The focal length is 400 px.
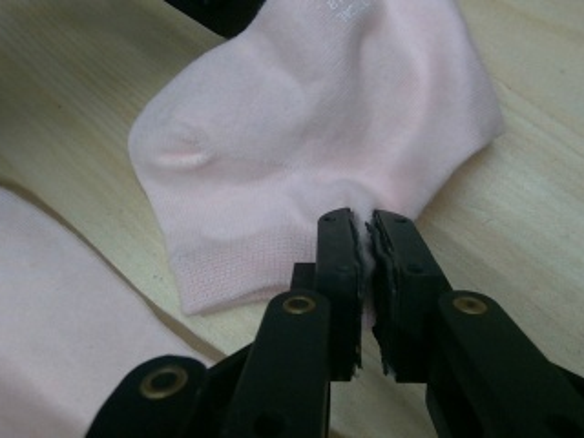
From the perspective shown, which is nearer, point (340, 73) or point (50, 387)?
point (340, 73)

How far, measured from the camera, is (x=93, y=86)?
15.3cm

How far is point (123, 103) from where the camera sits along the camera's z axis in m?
0.15

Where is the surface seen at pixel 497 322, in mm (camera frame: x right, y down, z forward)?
(33, 16, 60)

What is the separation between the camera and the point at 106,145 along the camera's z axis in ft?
0.48

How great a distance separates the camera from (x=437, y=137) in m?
0.09

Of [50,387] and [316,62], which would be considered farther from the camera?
[50,387]

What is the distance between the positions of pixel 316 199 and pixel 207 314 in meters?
0.05

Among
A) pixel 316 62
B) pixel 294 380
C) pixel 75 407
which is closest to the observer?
pixel 294 380

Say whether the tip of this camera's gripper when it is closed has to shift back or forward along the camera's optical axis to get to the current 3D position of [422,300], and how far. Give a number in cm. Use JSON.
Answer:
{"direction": "back", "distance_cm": 4.3}

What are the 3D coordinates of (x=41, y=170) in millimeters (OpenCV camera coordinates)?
(-89, -17, 150)

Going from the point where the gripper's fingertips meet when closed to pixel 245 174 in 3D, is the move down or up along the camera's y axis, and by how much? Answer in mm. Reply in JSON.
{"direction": "up", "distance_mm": 18}

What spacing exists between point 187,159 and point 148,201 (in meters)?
0.04

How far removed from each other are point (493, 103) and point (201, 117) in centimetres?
7.3

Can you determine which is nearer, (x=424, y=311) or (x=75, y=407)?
(x=424, y=311)

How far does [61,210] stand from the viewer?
14.4cm

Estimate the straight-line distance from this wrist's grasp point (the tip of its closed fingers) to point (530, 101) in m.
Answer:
0.07

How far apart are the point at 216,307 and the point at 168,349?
0.89 inches

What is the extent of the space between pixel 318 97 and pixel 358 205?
0.03 m

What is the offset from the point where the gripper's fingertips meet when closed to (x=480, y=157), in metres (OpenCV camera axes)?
(0.037, -0.025, 0.001)

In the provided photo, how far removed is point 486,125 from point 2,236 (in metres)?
0.16

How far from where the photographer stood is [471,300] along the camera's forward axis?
66 millimetres

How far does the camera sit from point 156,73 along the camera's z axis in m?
0.15

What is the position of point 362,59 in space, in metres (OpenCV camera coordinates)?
(0.017, -0.038, 0.094)

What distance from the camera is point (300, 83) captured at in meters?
0.09

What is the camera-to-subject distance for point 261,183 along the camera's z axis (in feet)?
0.33

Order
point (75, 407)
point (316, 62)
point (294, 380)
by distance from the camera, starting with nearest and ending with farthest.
point (294, 380) < point (316, 62) < point (75, 407)
